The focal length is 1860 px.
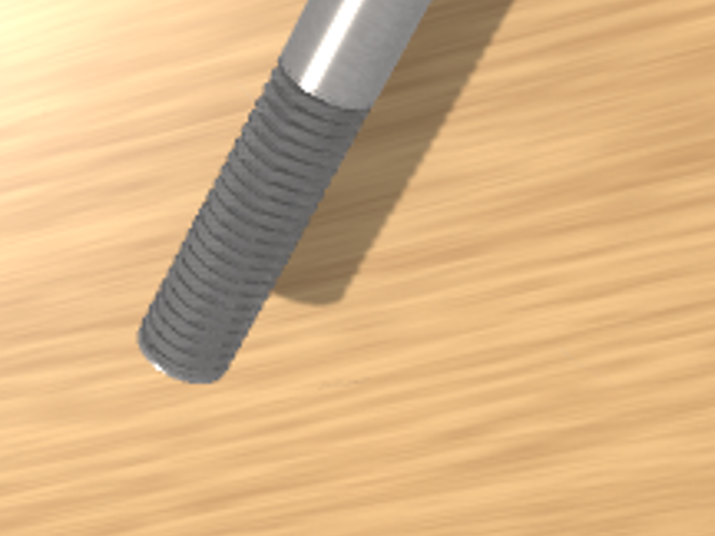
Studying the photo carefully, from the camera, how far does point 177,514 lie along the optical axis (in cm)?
25.2

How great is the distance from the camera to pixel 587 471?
0.232m

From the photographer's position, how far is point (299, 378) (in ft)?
0.782

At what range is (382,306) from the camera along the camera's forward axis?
0.231 m
